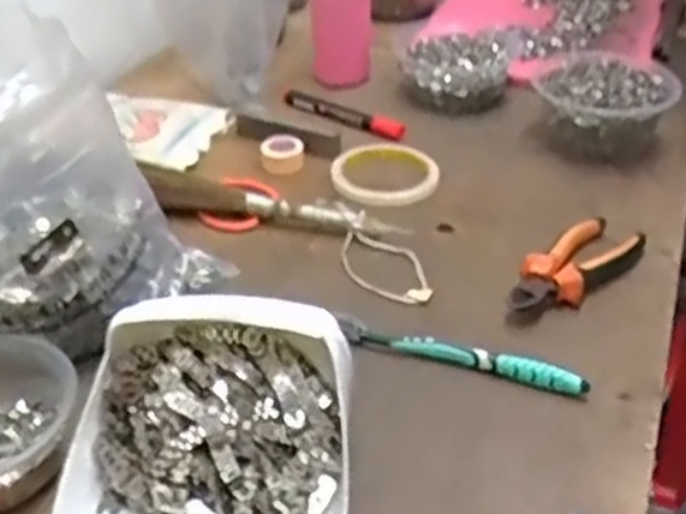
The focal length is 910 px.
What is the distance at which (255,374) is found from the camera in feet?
1.75

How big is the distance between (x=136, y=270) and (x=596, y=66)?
1.607 ft

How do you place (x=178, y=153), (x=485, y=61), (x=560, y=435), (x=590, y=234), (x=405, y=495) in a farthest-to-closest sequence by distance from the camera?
1. (x=485, y=61)
2. (x=178, y=153)
3. (x=590, y=234)
4. (x=560, y=435)
5. (x=405, y=495)

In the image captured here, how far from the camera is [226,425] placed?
511mm

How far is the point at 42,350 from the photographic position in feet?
1.82

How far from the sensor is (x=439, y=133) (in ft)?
2.96

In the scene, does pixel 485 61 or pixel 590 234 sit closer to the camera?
pixel 590 234

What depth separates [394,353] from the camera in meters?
0.63

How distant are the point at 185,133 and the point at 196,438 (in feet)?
1.44

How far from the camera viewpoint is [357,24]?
97.4 cm

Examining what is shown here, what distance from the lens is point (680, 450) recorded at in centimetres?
140.0

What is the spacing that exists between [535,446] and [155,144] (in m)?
0.47

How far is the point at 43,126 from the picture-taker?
2.000 feet

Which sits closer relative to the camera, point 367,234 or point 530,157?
point 367,234

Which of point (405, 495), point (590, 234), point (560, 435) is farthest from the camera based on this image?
point (590, 234)

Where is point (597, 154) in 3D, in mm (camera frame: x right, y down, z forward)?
(241, -97, 858)

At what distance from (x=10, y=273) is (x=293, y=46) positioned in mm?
612

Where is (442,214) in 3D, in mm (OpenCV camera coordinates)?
(87, -37, 792)

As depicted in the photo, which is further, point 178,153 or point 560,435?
point 178,153

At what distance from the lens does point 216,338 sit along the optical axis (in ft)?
1.82

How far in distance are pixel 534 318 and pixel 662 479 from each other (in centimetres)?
89.2

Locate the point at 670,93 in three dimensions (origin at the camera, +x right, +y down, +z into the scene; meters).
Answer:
(0.314, -0.157, 0.867)

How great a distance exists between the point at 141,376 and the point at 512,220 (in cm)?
37.1
